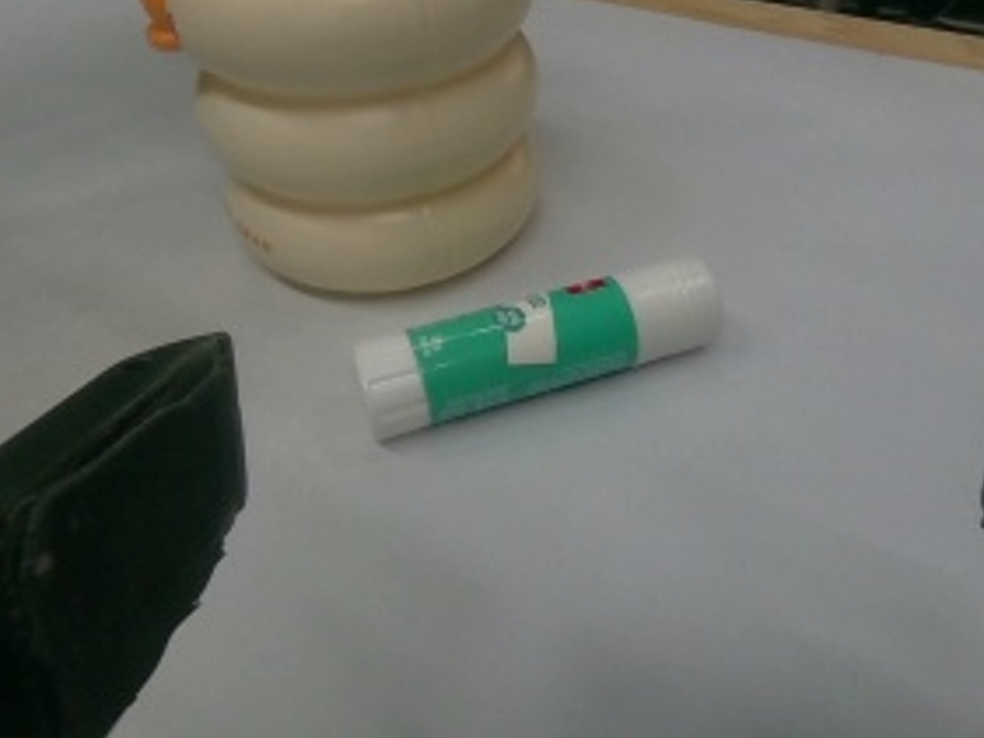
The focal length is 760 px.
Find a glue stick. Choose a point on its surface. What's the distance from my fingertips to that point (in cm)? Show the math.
Where the fingertips would meet: at (594, 380), depth ≈ 11.2 cm
Glue stick: at (467, 365), depth ≈ 18.5 cm
Ahead = object depth − fingertip depth = 18.5 − 11.2 = 7.3 cm
Right of the fingertips ≈ -2.5 cm
Down from the fingertips ≈ 0.2 cm
Total distance = √(ahead² + right² + down²) = √(7.3² + (-2.5)² + 0.2²) = 7.7 cm
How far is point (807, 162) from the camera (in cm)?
29.0
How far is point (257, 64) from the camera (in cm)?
18.2
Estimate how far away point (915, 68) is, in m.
0.349
